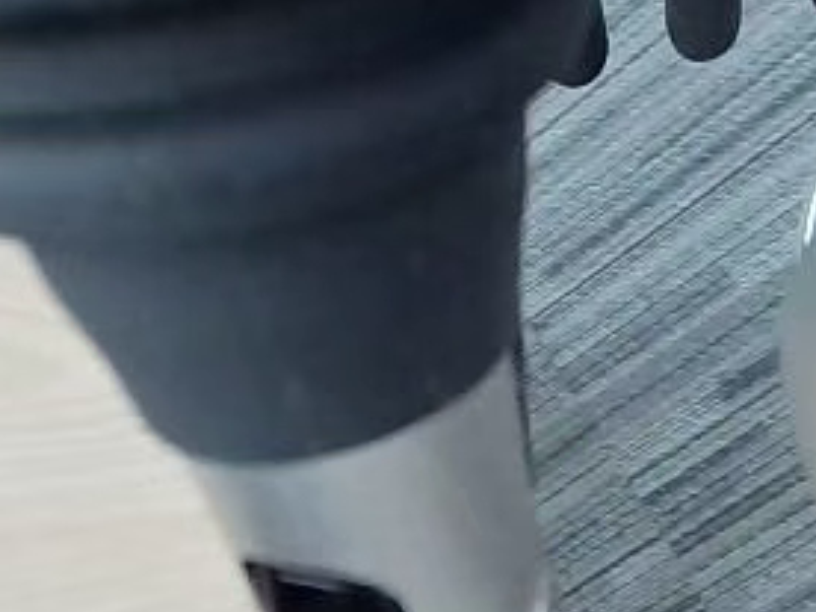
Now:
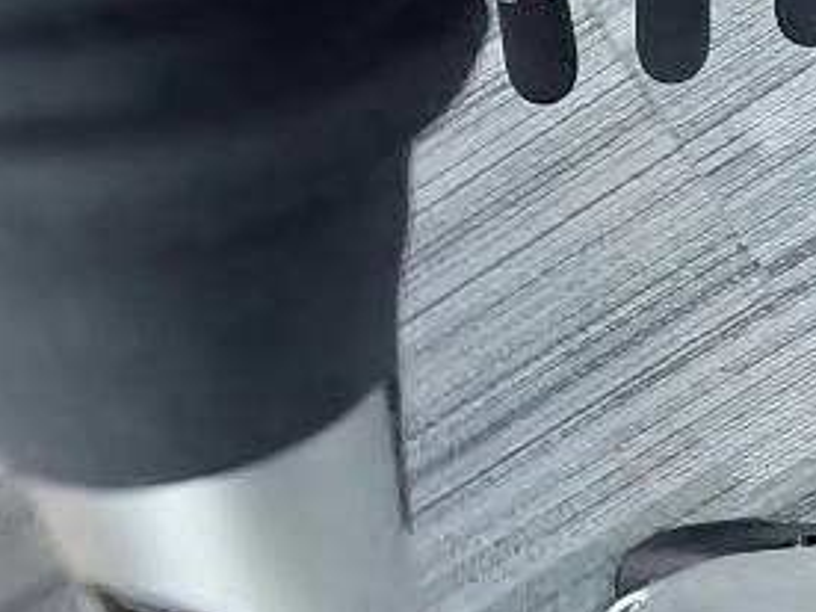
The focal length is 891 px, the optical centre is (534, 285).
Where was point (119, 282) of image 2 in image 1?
on the gripper
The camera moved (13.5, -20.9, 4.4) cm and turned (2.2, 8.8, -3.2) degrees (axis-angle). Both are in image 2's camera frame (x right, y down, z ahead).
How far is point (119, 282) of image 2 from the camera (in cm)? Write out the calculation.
In image 1: it moves with the camera, so can't triangulate
Depth by eye ≈ 5.2 cm
